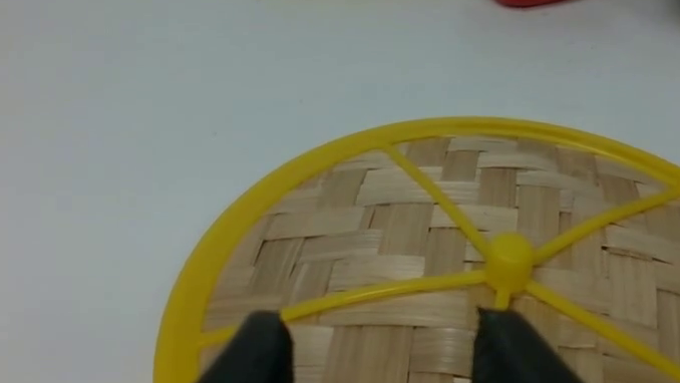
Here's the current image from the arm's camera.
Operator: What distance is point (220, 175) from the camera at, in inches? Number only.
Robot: 14.5
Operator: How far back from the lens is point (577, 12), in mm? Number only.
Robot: 463
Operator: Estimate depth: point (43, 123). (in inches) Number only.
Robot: 15.6
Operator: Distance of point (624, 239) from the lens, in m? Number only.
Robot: 0.309
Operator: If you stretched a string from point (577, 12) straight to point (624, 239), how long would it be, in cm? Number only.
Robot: 19.0
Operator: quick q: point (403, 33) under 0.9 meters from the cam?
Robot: yes
